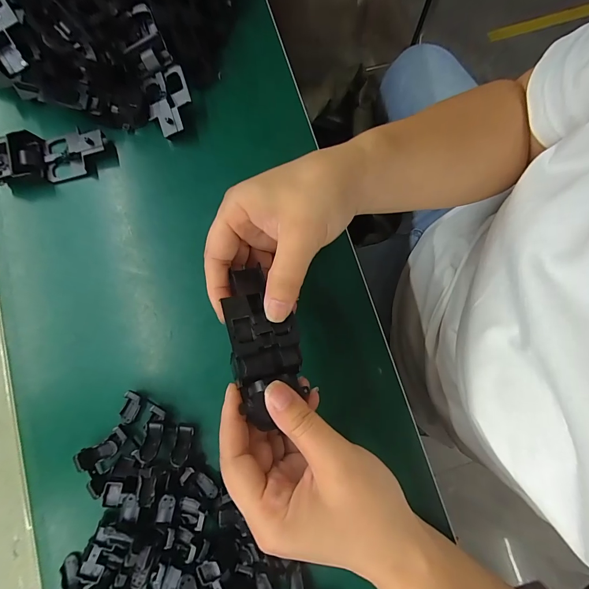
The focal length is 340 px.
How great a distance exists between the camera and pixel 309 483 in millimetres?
175

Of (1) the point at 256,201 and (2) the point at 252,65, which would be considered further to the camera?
(2) the point at 252,65

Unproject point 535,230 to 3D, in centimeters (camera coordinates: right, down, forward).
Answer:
(15.7, -4.2, 22.0)

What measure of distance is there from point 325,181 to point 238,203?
5.3cm

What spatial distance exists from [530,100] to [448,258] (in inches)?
5.93

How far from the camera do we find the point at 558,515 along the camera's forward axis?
0.200 metres

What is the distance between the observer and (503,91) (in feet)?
0.906

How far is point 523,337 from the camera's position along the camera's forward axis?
0.210 meters

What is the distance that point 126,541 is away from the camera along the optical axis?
0.741 ft

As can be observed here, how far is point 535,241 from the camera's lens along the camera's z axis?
0.712 ft

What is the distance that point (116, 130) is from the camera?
1.005ft

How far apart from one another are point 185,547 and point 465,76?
72.6 cm

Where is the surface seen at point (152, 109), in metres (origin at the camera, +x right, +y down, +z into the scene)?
(-0.129, -0.168, 0.305)

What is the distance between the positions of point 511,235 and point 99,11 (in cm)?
37.4

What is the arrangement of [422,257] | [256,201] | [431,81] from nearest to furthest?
[256,201]
[422,257]
[431,81]

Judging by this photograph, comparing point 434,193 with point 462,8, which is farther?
point 462,8

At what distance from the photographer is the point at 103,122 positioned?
30.2 centimetres

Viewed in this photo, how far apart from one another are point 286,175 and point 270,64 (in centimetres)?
19.5

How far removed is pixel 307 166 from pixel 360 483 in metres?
0.176

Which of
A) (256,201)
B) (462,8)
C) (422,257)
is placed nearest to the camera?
(256,201)

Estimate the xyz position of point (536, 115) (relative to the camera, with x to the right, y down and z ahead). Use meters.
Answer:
(0.185, -0.137, 0.256)

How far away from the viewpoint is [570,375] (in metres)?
0.176

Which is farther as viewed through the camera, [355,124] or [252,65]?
[355,124]
